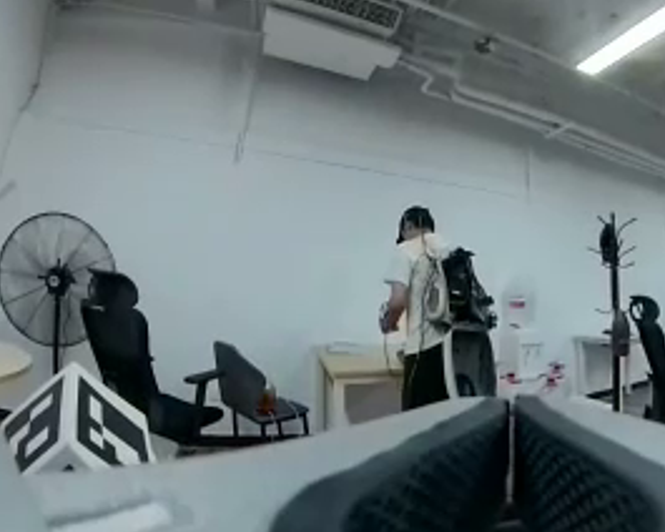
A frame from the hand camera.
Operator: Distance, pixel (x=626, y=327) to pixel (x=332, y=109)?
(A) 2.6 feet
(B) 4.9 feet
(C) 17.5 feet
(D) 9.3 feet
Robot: D
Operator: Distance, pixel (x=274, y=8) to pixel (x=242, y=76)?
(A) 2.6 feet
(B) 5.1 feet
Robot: A
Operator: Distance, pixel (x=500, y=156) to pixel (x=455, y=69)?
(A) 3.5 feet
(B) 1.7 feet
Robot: A
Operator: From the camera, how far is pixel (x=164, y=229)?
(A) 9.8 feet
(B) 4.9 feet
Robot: A
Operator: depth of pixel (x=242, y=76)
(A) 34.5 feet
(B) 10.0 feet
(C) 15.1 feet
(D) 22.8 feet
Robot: B
